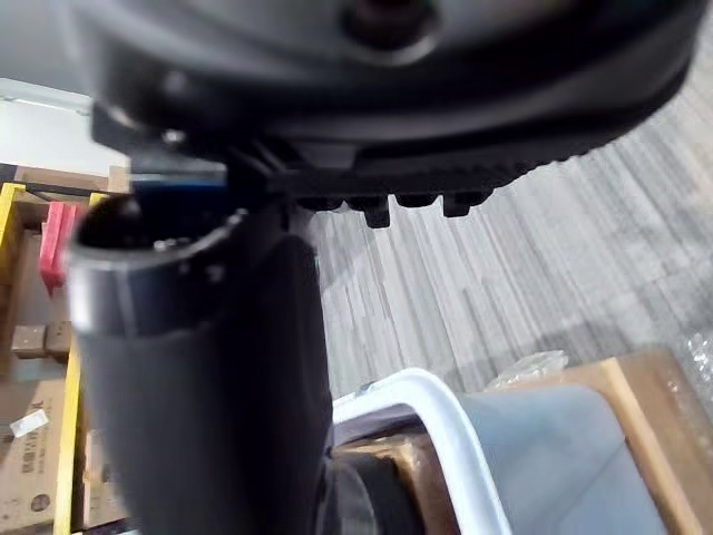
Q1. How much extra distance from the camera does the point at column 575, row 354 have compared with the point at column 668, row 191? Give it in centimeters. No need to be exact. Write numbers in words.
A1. Fourteen centimetres

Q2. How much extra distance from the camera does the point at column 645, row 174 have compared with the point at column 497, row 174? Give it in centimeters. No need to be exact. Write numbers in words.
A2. Fifty-two centimetres

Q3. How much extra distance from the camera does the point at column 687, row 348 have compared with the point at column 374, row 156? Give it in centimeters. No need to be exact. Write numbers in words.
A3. Forty-nine centimetres

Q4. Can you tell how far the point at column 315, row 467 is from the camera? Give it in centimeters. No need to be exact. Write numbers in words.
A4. Seven centimetres

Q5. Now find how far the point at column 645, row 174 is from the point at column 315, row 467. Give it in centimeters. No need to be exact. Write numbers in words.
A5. Seventy-seven centimetres

